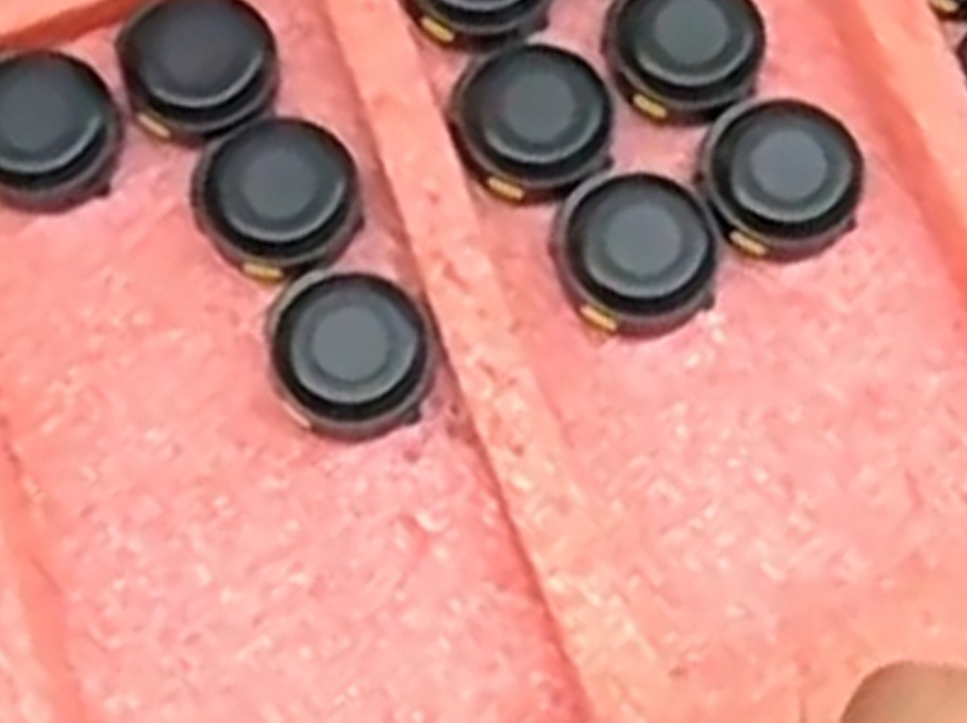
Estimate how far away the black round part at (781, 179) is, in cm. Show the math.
Opposite edges: (698, 178), (864, 178)
True size ≈ 3.2 cm
Size in pixels = 864 - 698 = 166 px
Focal length ≈ 1810 px
Depth = focal length × true size / size in pixels = 1810 × 3.2 / 166 = 34.9 cm
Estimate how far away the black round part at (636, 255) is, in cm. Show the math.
Opposite edges: (552, 252), (721, 252)
True size ≈ 3.2 cm
Size in pixels = 721 - 552 = 169 px
Depth = focal length × true size / size in pixels = 1810 × 3.2 / 169 = 34.3 cm
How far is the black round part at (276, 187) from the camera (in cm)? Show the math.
Opposite edges: (193, 199), (361, 199)
True size ≈ 3.2 cm
Size in pixels = 361 - 193 = 168 px
Depth = focal length × true size / size in pixels = 1810 × 3.2 / 168 = 34.5 cm
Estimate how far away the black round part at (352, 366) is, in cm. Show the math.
Opposite edges: (268, 357), (437, 357)
True size ≈ 3.1 cm
Size in pixels = 437 - 268 = 169 px
Depth = focal length × true size / size in pixels = 1810 × 3.1 / 169 = 33.2 cm
